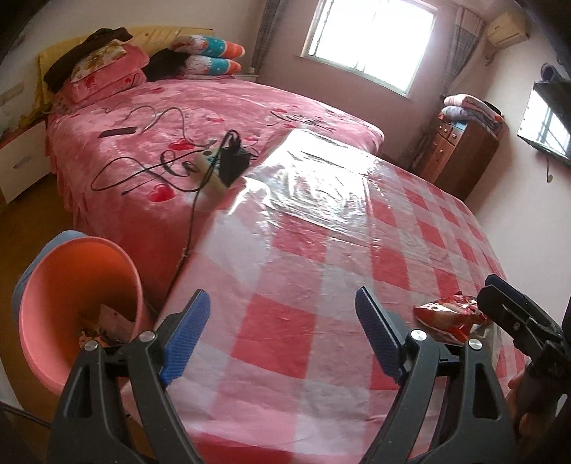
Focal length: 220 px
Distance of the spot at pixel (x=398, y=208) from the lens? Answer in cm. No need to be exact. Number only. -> 34
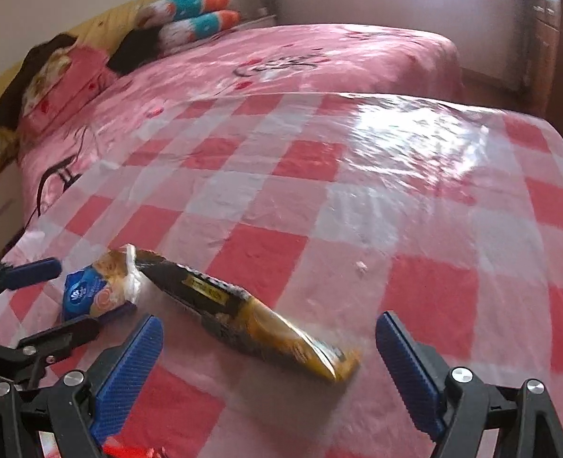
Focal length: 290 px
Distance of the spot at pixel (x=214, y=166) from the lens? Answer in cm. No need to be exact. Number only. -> 28
